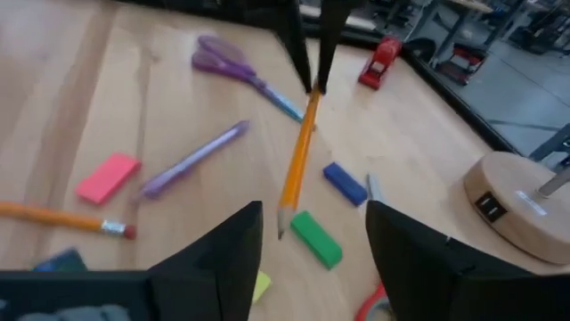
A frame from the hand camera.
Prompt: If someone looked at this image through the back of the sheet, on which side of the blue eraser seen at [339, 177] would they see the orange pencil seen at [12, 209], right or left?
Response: right

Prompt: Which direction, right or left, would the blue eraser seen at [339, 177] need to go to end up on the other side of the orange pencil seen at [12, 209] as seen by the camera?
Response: left

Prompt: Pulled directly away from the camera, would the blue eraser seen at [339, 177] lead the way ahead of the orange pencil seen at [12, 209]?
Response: yes

